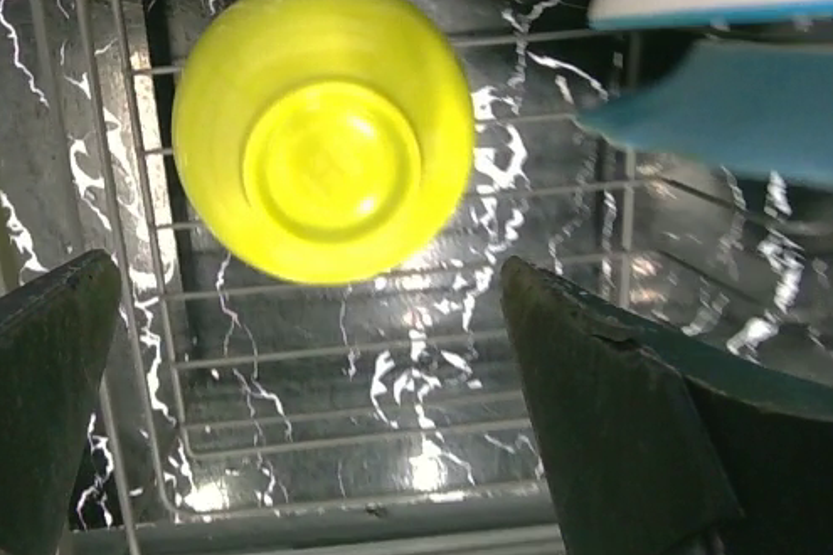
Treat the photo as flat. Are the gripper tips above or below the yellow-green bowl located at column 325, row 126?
below
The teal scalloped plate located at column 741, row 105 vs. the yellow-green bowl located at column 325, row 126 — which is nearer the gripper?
the yellow-green bowl
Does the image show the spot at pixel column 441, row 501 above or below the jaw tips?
below
